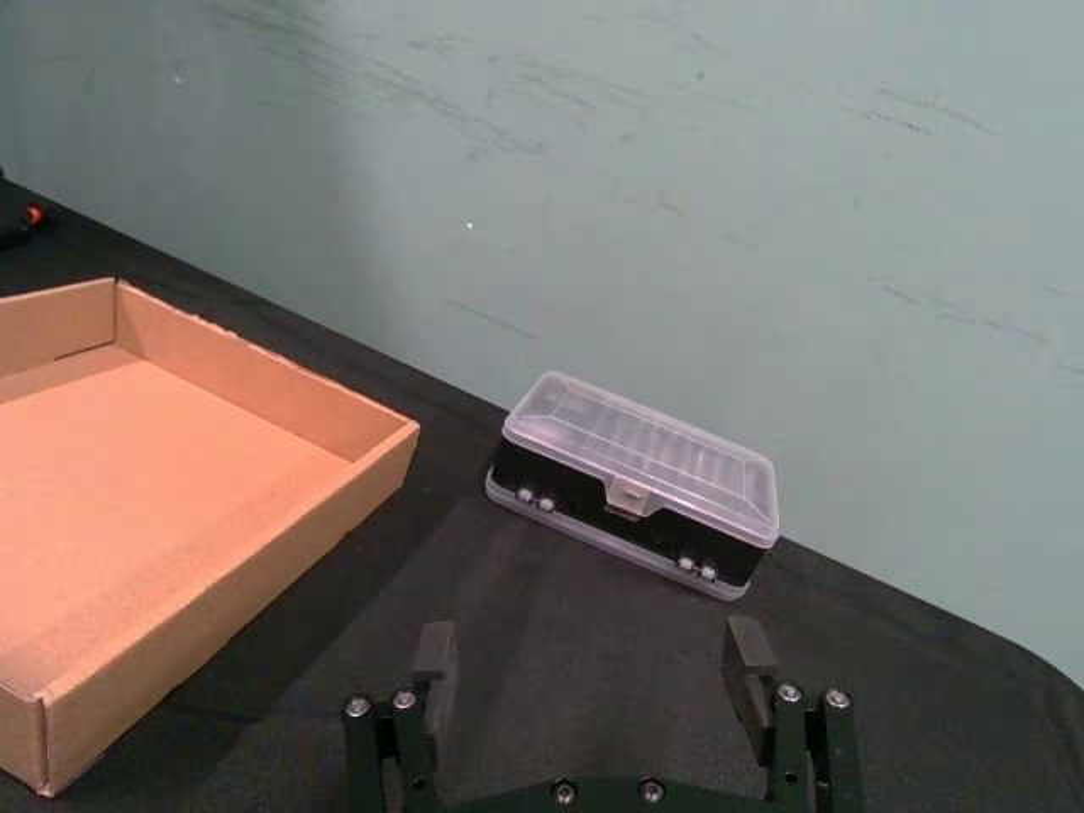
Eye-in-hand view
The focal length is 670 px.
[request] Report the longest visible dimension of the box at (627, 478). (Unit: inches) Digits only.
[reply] 6.0
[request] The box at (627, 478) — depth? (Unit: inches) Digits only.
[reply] 13.7
